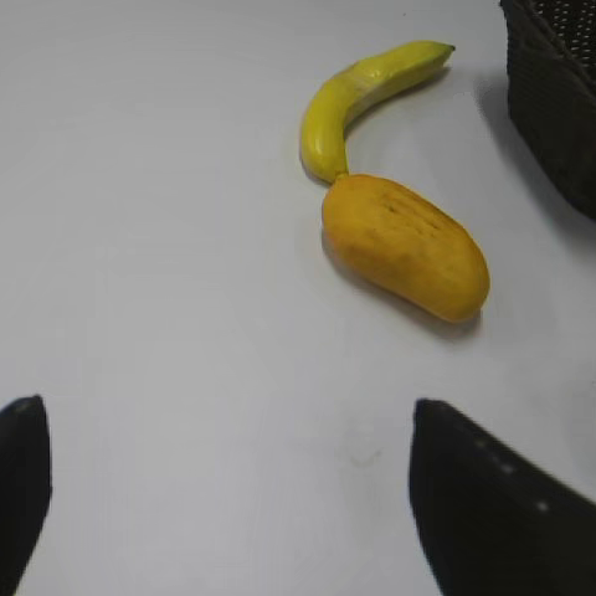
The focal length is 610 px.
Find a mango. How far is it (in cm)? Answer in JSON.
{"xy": [405, 247], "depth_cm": 35.3}
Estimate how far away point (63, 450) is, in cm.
34.0
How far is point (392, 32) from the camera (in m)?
0.580
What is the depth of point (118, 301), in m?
0.402
